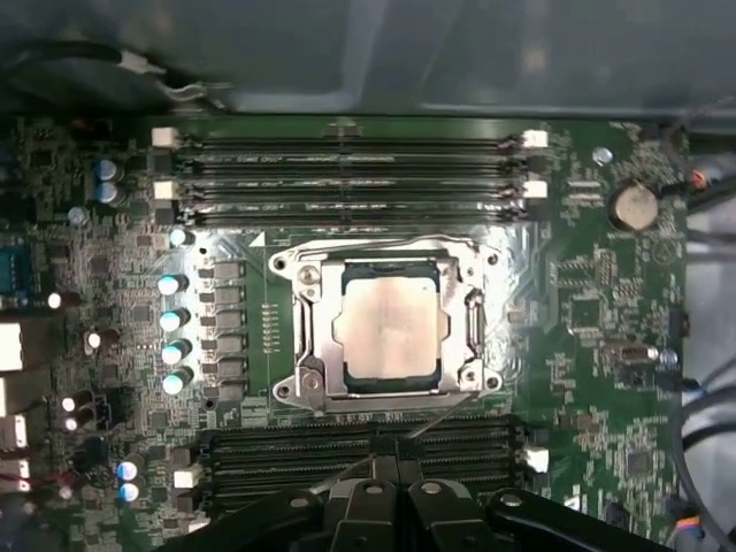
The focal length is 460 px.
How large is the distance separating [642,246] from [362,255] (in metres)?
0.134

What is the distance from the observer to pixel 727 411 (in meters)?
0.238

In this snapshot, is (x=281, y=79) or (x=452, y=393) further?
(x=452, y=393)

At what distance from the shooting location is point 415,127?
199mm

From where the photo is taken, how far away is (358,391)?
0.660ft

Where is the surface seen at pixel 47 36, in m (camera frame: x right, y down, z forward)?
(-0.092, -0.070, 0.129)

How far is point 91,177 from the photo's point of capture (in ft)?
0.622

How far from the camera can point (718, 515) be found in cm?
24.3

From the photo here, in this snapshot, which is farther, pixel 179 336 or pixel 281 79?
pixel 179 336

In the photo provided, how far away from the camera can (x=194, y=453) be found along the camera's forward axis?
0.185 meters

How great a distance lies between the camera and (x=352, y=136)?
197mm

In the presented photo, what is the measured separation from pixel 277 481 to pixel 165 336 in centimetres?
8.0

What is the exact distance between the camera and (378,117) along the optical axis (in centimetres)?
19.8

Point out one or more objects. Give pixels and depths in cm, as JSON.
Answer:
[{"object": "green motherboard", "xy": [598, 299], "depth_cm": 21.4}]

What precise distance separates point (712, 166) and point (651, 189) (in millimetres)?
55

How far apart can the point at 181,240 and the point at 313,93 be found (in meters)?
0.080

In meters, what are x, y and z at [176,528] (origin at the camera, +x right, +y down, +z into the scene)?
(-0.086, 0.110, 0.201)

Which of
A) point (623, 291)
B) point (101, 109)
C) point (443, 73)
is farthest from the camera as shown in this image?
point (623, 291)
